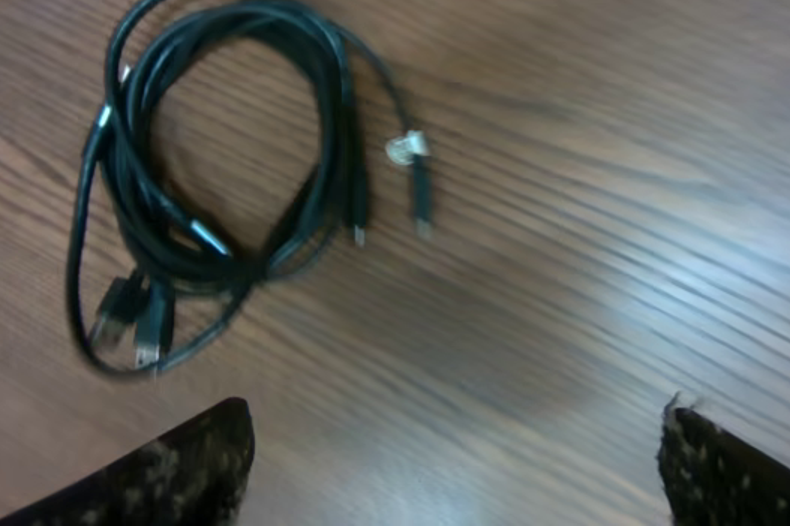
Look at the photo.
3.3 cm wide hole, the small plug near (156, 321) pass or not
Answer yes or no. yes
